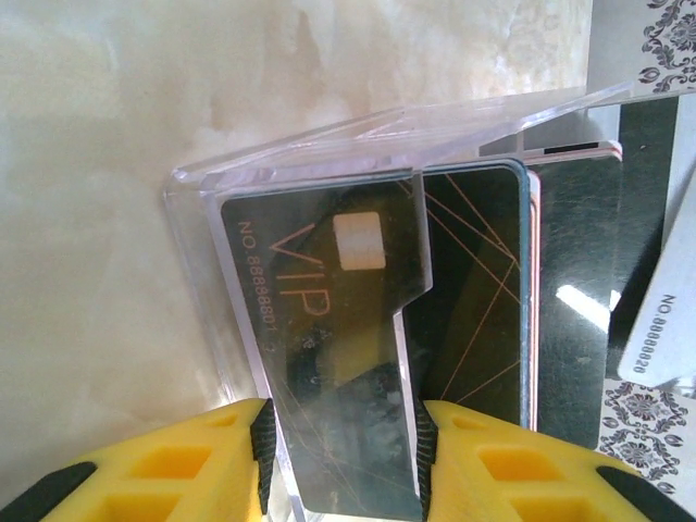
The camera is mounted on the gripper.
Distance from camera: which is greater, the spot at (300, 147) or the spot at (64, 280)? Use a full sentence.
In terms of distance to the camera, between the spot at (300, 147) and the spot at (64, 280) the larger belongs to the spot at (300, 147).
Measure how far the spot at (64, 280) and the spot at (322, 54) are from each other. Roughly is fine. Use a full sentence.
The distance separating the spot at (64, 280) and the spot at (322, 54) is roughly 83 mm.
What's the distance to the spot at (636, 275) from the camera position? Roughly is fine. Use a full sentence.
The distance from the camera to the spot at (636, 275) is 116 mm.
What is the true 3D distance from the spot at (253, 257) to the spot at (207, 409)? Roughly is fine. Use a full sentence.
The distance of the spot at (253, 257) from the spot at (207, 409) is about 41 mm.
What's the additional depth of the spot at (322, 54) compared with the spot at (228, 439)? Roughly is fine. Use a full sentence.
The spot at (322, 54) is farther from the camera than the spot at (228, 439) by 42 mm.
